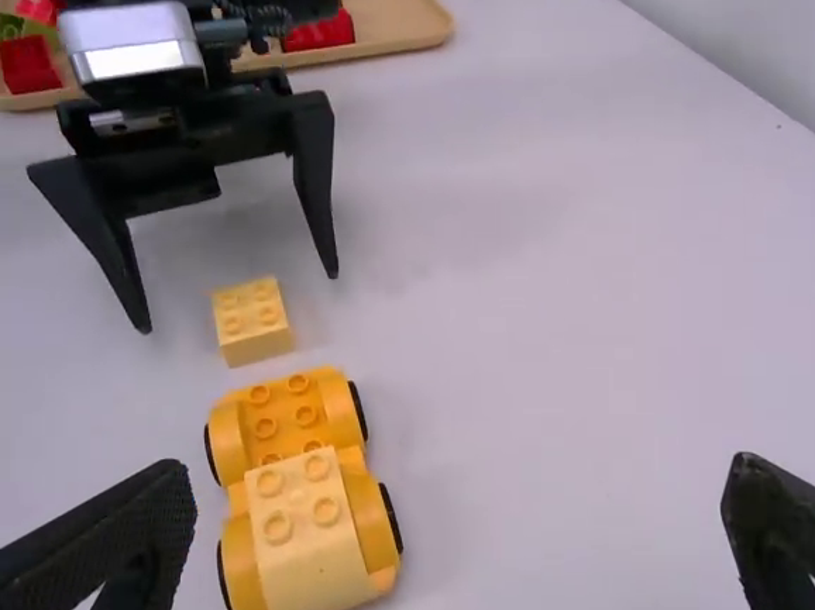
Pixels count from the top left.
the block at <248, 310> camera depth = 10 in
